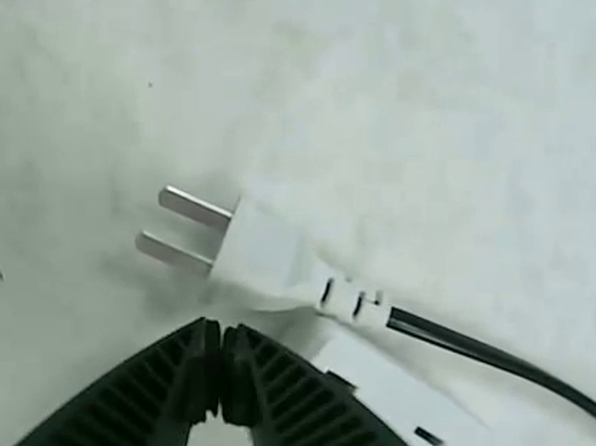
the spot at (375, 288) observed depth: 152 mm
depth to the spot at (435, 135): 153 mm
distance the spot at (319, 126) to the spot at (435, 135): 27 mm
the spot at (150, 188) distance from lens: 146 mm
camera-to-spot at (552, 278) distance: 156 mm
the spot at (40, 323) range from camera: 143 mm
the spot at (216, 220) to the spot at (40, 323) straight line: 46 mm
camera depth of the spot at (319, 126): 150 mm
